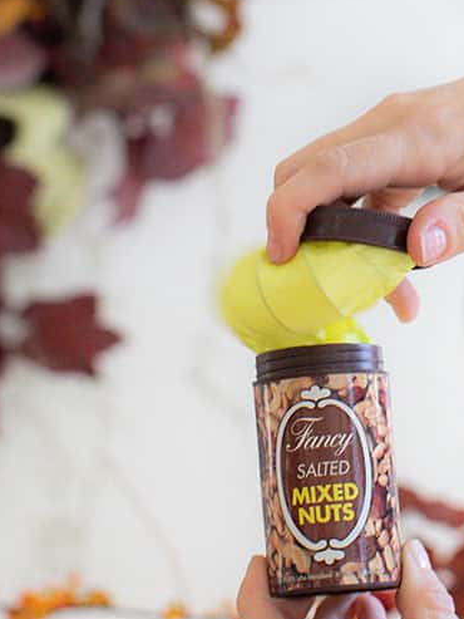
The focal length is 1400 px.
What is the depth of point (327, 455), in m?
0.708
